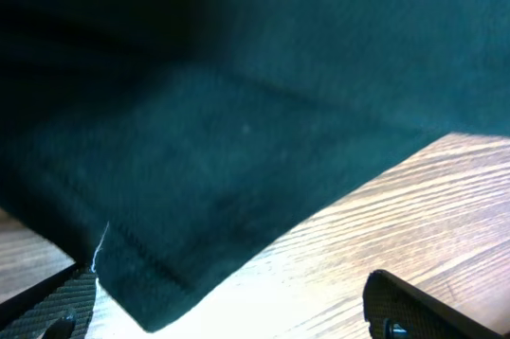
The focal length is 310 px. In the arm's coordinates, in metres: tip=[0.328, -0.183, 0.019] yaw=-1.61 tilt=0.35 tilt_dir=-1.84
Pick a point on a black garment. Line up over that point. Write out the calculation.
Black garment: pixel (179, 119)
Spot straight below the gripper: (205, 223)
Offset right in the image ≈ -0.006 m
Offset up in the image ≈ 0.043 m
Image right, in the arm's axes = (cos(yaw), sin(yaw)) = (cos(-1.61), sin(-1.61)) = (-0.039, -0.999)
Image up, in the arm's axes = (-sin(yaw), cos(yaw)) = (0.999, -0.039)
Move = offset right × image right + offset up × image up = -0.006 × (-0.039, -0.999) + 0.043 × (0.999, -0.039) = (0.043, 0.004) m
Target = tip + move = (0.328, -0.183) + (0.043, 0.004) = (0.371, -0.179) m
Distance to move = √(0.043² + 0.004²) = 0.043 m
Already lined up (within 0.02 m)? 0.043 ≥ 0.02, so no
